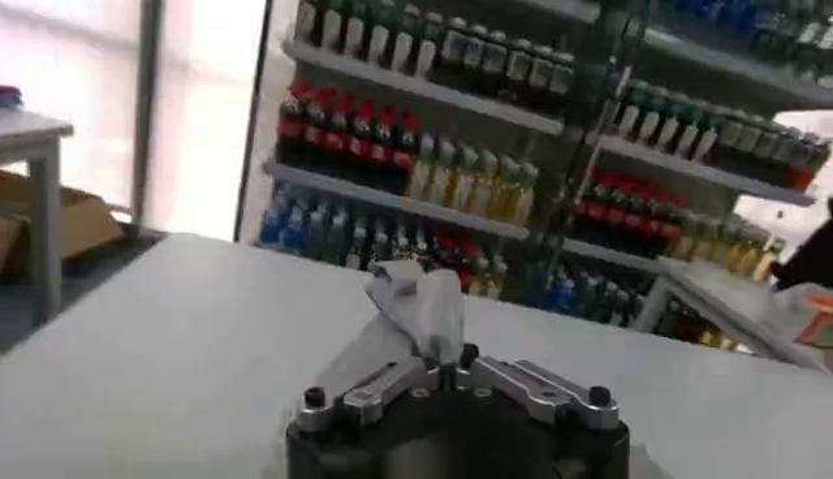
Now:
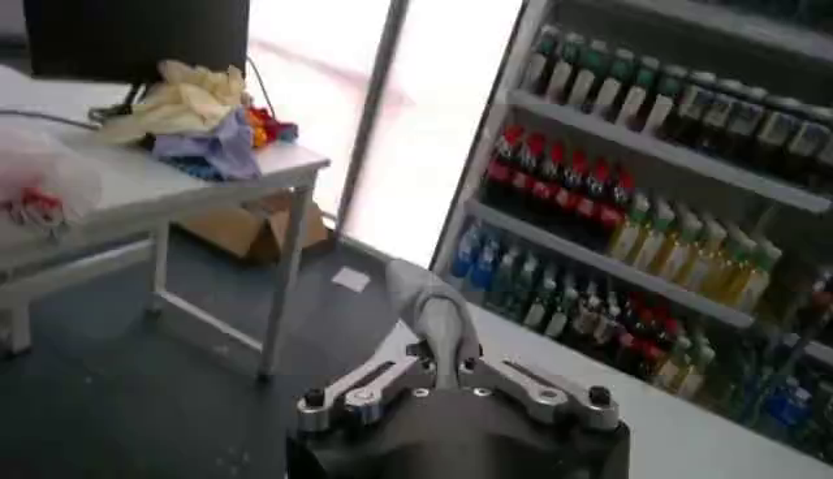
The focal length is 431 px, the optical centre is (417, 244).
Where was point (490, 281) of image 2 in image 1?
[302, 241]
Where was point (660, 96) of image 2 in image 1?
[424, 42]
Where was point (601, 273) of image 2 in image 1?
[404, 214]
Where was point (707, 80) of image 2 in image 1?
[460, 25]
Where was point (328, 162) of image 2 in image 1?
[70, 128]
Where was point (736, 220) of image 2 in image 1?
[507, 149]
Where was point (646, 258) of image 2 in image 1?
[439, 193]
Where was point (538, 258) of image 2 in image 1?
[346, 210]
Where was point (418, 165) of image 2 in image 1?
[216, 139]
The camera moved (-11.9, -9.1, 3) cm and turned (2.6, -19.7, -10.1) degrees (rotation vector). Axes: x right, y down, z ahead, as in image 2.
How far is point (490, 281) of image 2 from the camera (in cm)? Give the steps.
Same point in image 1: (302, 241)
Lens distortion: small
Without the rotation = (302, 241) rotated by (-2.6, 19.7, 10.1) degrees = (453, 254)
Parallax in x = 453 - 490 = -37 px
Pixels from centre = 453 - 417 = 36 px
Depth = (focal length * move right - pixels from centre * move ahead) / parallax = (431 * (-11.9) - 36 * 3) / (-37) = (-5128.9 - 108) / (-37) = -5236.9 / (-37) = 141.5 cm
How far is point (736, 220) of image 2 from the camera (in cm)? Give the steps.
Same point in image 1: (507, 149)
Lens distortion: small
Without the rotation = (507, 149) rotated by (-2.6, 19.7, 10.1) degrees = (696, 190)
Parallax in x = 696 - 736 = -40 px
Pixels from centre = 696 - 417 = 279 px
Depth = (focal length * move right - pixels from centre * move ahead) / parallax = (431 * (-11.9) - 279 * 3) / (-40) = (-5128.9 - 837) / (-40) = -5965.9 / (-40) = 149.1 cm
